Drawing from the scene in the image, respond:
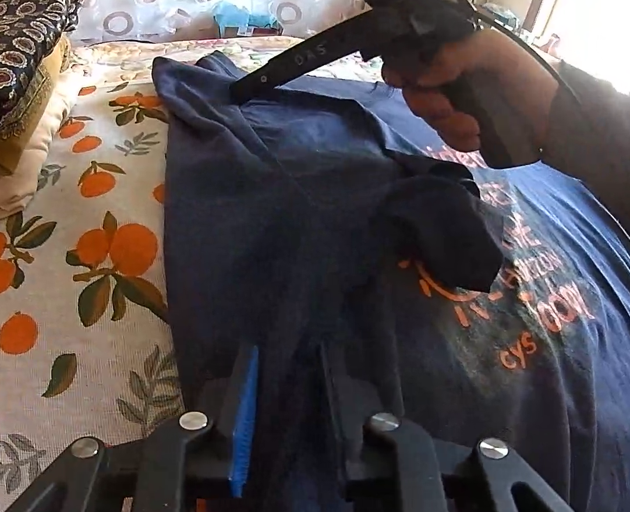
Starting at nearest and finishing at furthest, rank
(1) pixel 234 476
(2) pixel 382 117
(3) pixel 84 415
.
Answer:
1. (1) pixel 234 476
2. (3) pixel 84 415
3. (2) pixel 382 117

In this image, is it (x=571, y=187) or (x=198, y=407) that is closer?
(x=198, y=407)

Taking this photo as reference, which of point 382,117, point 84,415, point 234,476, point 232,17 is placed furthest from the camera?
point 232,17

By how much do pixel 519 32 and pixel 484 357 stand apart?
200.0 cm

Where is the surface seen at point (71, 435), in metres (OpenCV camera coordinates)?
(-0.080, 0.060, 0.089)

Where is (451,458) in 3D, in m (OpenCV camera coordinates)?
(0.032, 0.045, 0.068)

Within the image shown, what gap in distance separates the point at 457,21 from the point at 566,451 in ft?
0.693

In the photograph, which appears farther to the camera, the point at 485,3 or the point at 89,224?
the point at 485,3

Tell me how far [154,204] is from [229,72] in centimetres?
16.6

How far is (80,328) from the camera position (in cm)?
11.5

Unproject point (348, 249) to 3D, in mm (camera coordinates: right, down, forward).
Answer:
(15, -3, 161)

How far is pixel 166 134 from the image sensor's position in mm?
206

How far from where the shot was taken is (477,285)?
0.557 ft

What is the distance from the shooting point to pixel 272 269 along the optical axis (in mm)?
144

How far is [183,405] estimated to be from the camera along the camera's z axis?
0.356 feet

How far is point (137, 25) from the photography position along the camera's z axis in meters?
1.370

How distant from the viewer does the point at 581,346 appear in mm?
166

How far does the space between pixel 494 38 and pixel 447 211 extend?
10.2cm

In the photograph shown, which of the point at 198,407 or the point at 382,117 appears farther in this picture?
the point at 382,117

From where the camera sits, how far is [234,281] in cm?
13.8

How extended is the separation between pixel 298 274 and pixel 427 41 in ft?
0.450

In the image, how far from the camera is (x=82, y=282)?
0.128 meters

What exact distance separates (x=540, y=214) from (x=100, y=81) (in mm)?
1009
